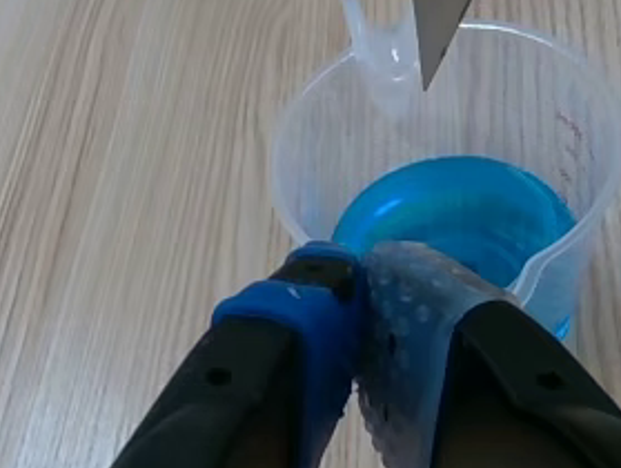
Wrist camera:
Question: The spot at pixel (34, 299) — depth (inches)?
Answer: 13.5 inches

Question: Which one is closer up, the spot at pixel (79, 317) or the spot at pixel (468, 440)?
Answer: the spot at pixel (468, 440)

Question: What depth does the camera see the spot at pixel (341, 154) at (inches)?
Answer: 11.0 inches

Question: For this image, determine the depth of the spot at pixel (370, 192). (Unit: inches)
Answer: 11.7 inches

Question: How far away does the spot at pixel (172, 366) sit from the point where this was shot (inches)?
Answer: 12.3 inches

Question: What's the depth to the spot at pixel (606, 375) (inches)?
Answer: 11.0 inches

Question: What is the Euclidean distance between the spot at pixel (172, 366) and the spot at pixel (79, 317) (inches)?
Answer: 1.9 inches

